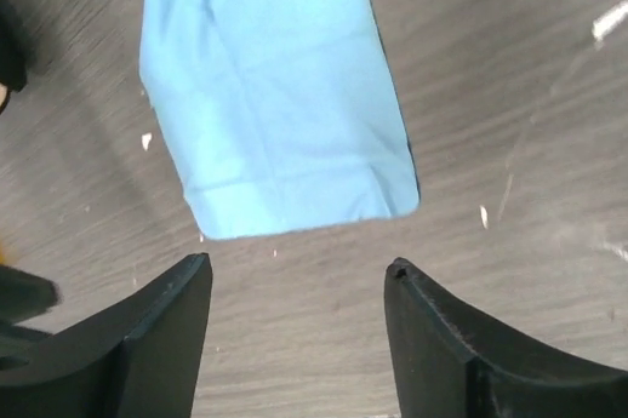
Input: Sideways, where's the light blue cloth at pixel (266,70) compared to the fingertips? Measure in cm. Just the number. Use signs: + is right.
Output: -1.4
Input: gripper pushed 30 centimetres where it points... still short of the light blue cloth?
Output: nope
